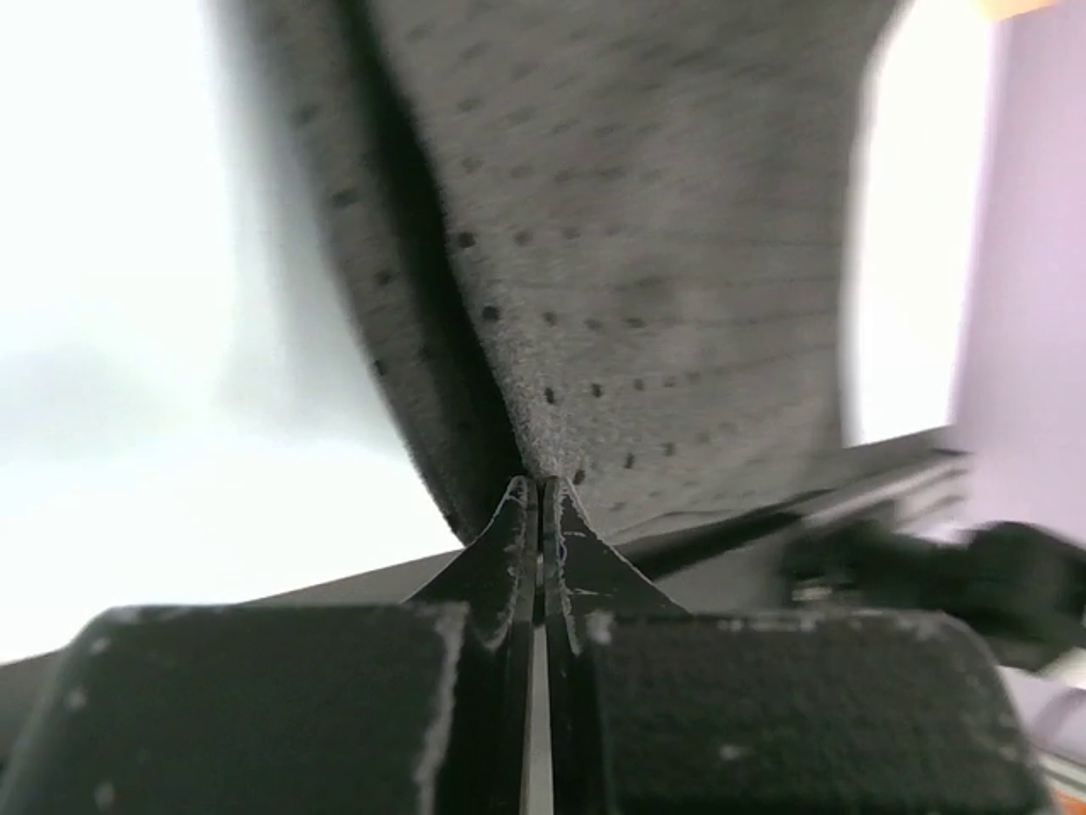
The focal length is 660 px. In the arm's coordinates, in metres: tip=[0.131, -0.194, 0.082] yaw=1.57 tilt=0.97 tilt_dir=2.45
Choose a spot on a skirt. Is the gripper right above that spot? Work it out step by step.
Skirt: pixel (679, 255)
Spot straight below the gripper: (417, 440)
Gap right in the image ~ 0.133 m
Gap up in the image ~ 0.052 m
Image right, in the arm's axes = (cos(yaw), sin(yaw)) = (cos(1.57), sin(1.57)) = (0.001, 1.000)
Image up, in the arm's axes = (-sin(yaw), cos(yaw)) = (-1.000, 0.001)
Move = gap right * image right + gap up * image up = 0.133 * (0.001, 1.000) + 0.052 * (-1.000, 0.001) = (-0.052, 0.133) m
Target = tip + move = (0.131, -0.194) + (-0.052, 0.133) = (0.079, -0.061) m
Distance to move = sqrt((-0.052)**2 + 0.133**2) = 0.143 m
Lined up (within 0.02 m)? 0.143 >= 0.02, so no
